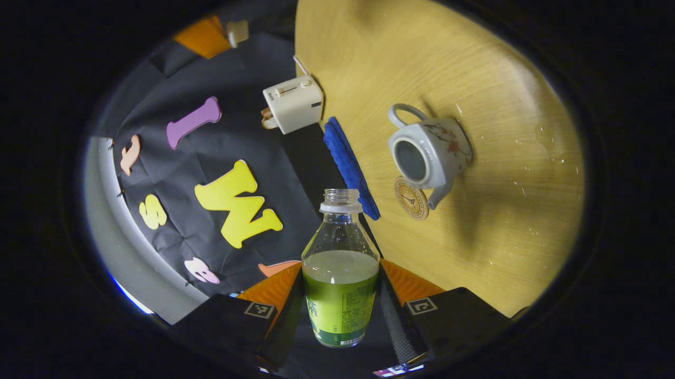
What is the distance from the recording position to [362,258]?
10.1 cm

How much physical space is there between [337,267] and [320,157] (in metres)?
0.56

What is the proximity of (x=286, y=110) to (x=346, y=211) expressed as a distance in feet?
1.28

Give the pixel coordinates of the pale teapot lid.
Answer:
(237,31)

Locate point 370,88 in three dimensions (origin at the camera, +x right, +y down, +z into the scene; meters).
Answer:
(0.053, -0.186, 0.212)

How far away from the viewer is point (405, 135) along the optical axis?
0.366 feet

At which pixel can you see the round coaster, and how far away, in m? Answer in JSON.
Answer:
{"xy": [411, 198], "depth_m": 0.280}

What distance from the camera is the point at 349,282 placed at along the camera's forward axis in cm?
9.2

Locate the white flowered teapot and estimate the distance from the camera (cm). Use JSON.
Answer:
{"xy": [430, 152], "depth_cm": 9.9}

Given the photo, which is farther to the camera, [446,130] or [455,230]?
[455,230]

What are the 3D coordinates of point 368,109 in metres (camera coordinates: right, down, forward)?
(0.057, -0.168, 0.260)

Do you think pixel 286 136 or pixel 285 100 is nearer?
pixel 285 100

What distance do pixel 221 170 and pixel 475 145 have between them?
717 millimetres

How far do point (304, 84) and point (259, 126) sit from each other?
11.01 inches

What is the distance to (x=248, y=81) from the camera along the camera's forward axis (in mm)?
462

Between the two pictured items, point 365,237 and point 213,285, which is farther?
point 213,285

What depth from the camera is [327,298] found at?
9.3 centimetres

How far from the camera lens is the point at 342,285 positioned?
91mm

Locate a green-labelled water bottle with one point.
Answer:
(340, 295)

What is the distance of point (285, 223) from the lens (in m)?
0.64

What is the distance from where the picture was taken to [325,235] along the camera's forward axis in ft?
0.35
